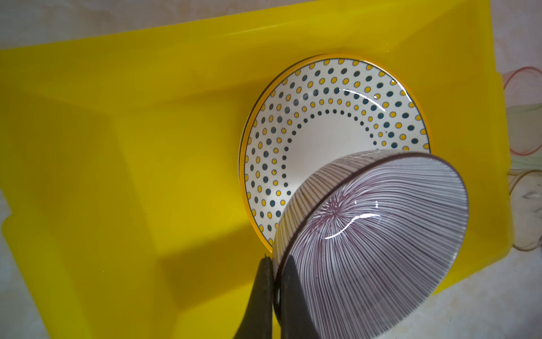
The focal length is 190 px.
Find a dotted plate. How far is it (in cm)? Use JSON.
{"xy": [334, 108], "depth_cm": 21.1}
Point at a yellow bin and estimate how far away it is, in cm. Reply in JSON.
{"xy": [168, 218], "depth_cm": 20.6}
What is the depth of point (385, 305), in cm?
12.8
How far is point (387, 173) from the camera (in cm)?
11.4
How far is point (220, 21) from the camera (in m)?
0.120
